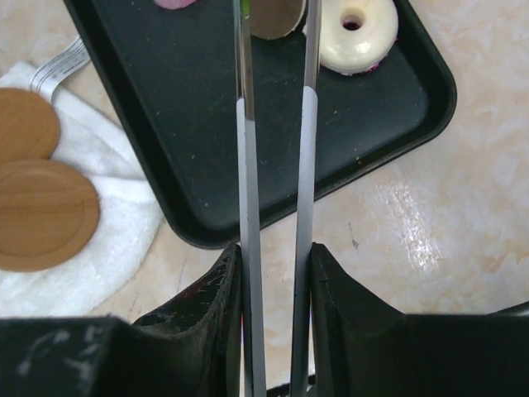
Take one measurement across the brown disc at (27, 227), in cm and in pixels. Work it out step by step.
Physical size ≈ 8.6 cm
Endpoints: (27, 160), (27, 270)
Apparent size = 270 − 160 = 110 px
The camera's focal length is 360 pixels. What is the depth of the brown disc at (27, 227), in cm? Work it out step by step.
Depth = focal length × physical size / apparent size = 360 × 8.6 / 110 = 28.1 cm
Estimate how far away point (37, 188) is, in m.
0.276
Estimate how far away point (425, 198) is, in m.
0.281
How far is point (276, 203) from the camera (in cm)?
29.0
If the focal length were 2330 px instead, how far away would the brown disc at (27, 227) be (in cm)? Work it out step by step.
Depth = focal length × physical size / apparent size = 2330 × 8.6 / 110 = 182.2 cm
